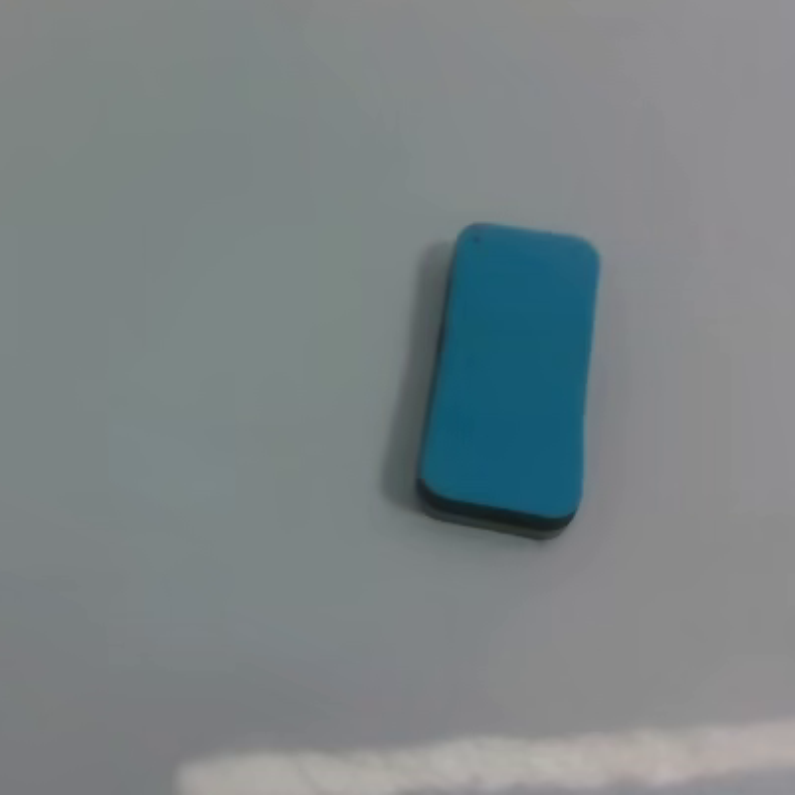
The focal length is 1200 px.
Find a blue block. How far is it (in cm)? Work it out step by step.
Location: (501, 453)
Edge pixels: (493, 525), (535, 231)
Apparent size = √((535 − 493)² + (525 − 231)²) = 297 px
Actual size ≈ 10.2 cm
Distance from the camera = focal length × actual size / apparent size = 1200 × 10.2 / 297 = 41.2 cm
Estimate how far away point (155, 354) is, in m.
0.403
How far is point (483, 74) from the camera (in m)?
0.448
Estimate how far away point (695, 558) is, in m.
0.388
